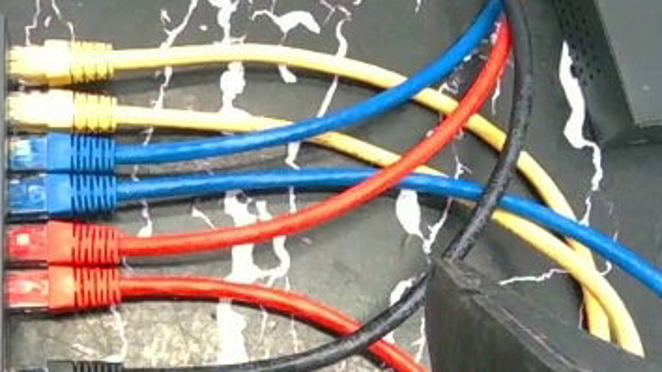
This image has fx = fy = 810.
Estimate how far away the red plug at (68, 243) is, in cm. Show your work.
Physical span ~ 3.3 cm
Edges: (6, 243), (116, 243)
Span in the image = 116 - 6 = 110 px
Distance = focal length * physical span / span in the image = 810 * 3.3 / 110 = 24.3 cm
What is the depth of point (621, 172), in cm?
29.4
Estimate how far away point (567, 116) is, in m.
0.298
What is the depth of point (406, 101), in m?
0.292
